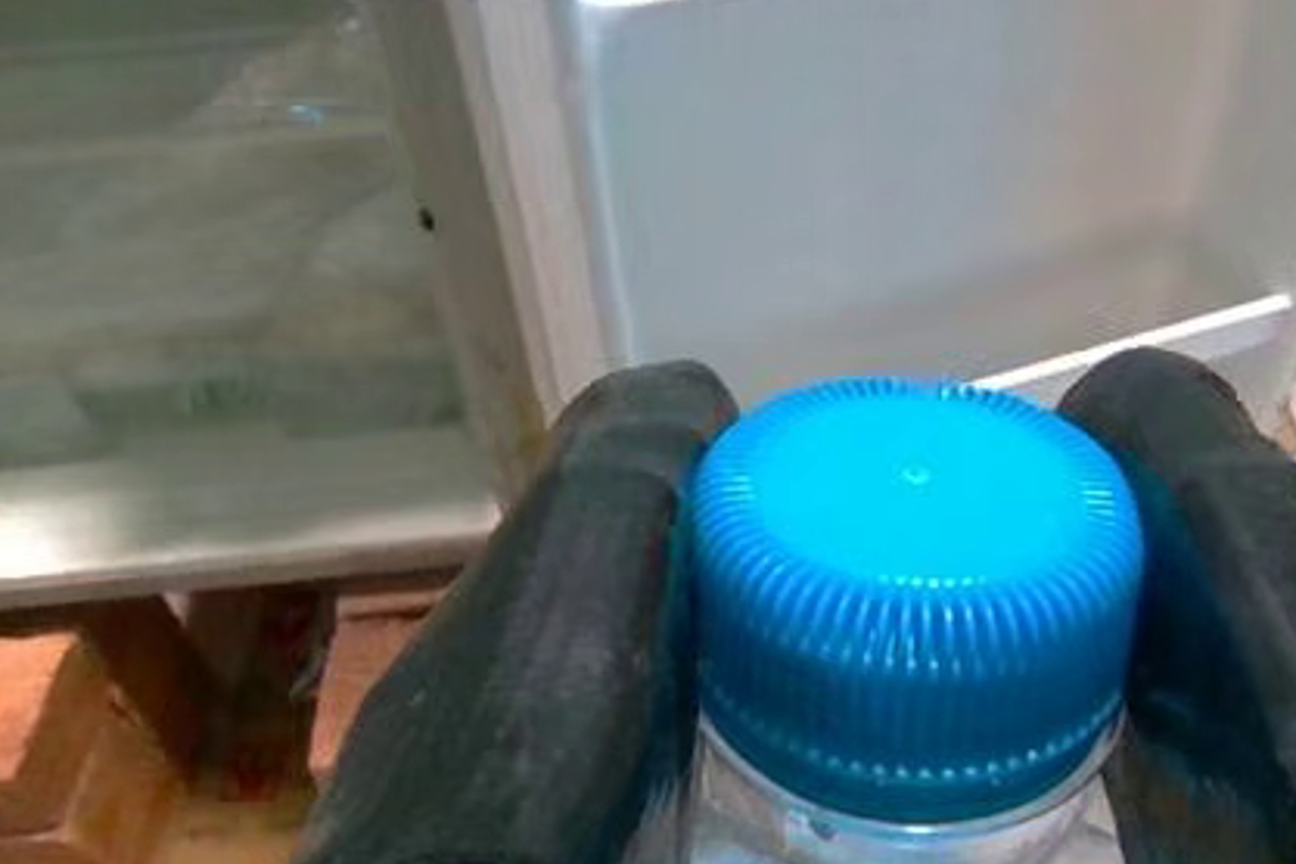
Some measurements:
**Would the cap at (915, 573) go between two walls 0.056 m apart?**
yes

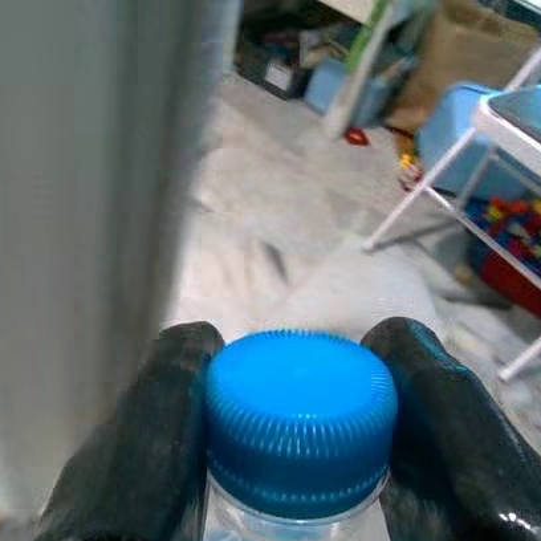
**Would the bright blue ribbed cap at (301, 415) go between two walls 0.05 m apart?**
yes

